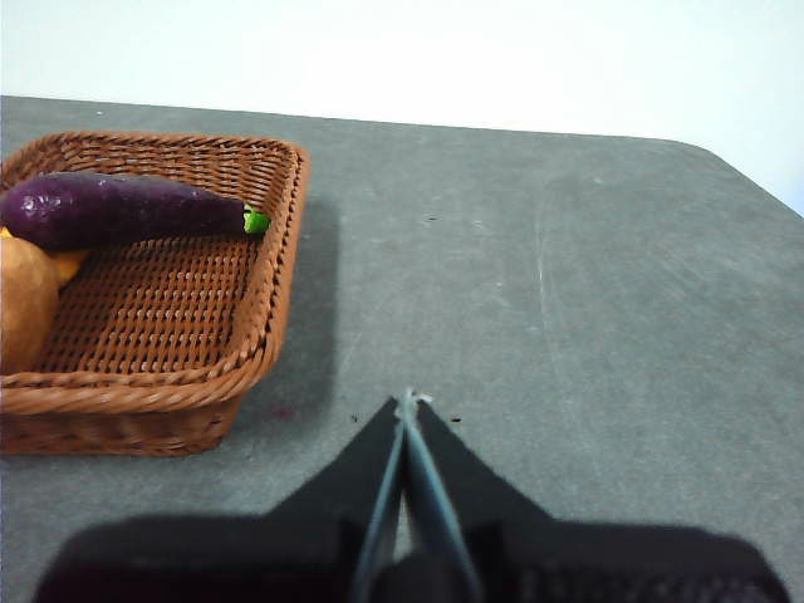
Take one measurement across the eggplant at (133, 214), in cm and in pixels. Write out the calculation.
True size ≈ 3.6 cm
Opposite edges: (132, 176), (135, 240)
Apparent size = √((135 − 132)² + (240 − 176)²) = 64 px
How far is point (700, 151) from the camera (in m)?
0.73
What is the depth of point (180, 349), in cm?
30.4
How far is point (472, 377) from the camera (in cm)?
32.4
